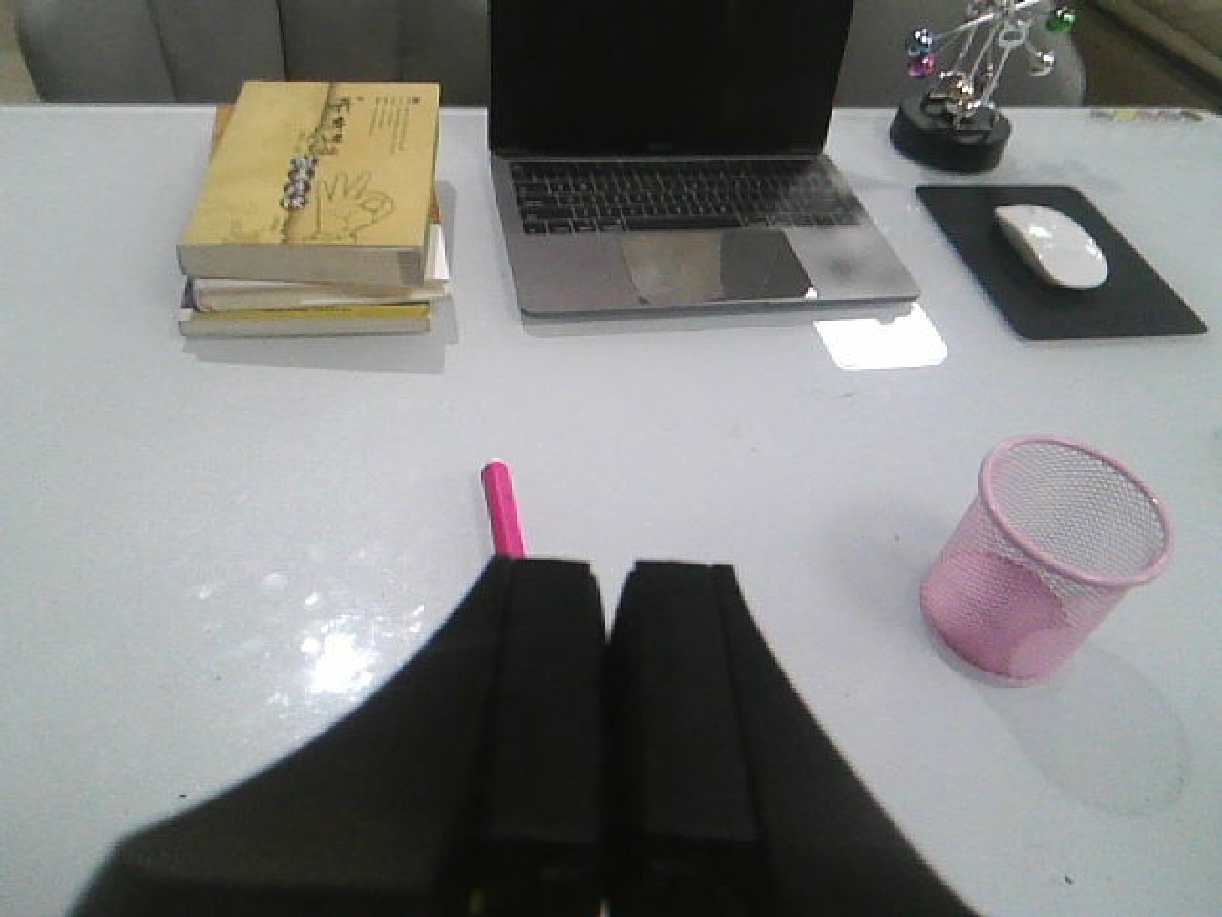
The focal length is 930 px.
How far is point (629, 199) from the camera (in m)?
0.744
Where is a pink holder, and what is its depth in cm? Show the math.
Location: (1062, 530)
Edge pixels: (995, 674), (1102, 456)
Apparent size = sqrt((1102 - 995)^2 + (674 - 456)^2) = 243 px
Real size ≈ 12.1 cm
Depth = focal length * real size / apparent size = 930 * 12.1 / 243 = 46.3 cm
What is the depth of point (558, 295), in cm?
65.0
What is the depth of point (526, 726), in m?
0.083
